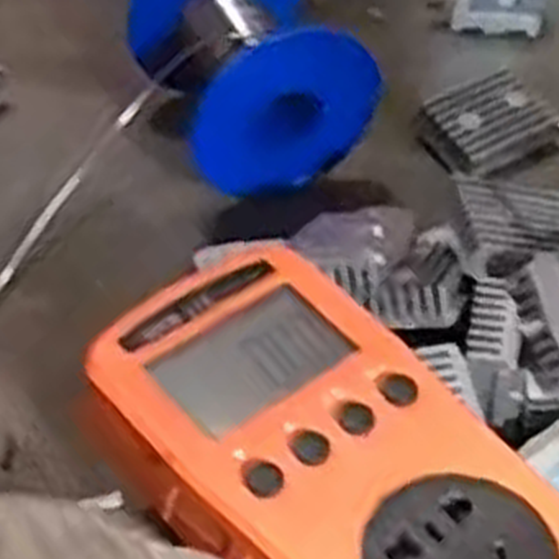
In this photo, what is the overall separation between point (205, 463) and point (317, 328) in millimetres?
49

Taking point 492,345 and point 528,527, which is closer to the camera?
point 528,527

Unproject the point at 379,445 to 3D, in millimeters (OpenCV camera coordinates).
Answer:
(23, 38, 275)

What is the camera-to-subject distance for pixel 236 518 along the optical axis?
0.26 meters

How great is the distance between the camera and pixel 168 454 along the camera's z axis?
270 mm

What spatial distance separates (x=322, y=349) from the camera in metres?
0.29

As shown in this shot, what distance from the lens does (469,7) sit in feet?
1.61

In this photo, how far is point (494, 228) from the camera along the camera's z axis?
13.63 inches

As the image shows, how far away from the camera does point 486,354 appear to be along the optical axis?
1.063 feet

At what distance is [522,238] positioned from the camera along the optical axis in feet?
1.14

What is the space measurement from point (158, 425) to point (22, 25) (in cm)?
25.4

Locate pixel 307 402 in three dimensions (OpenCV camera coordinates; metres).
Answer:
(0.006, 0.028, 0.282)

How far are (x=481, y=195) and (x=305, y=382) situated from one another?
0.10 metres

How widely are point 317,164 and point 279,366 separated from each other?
146 mm

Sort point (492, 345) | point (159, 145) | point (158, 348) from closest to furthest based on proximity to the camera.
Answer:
point (158, 348)
point (492, 345)
point (159, 145)

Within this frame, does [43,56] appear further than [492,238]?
Yes

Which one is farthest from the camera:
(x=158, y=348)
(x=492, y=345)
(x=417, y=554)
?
(x=492, y=345)

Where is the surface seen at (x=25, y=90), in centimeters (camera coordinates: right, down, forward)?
(-9.3, -6.9, 45.1)

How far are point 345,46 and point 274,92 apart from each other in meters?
0.03

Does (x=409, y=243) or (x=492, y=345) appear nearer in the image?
(x=492, y=345)

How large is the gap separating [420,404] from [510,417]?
6.1cm

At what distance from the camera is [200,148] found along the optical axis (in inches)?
15.36

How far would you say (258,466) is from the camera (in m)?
0.27
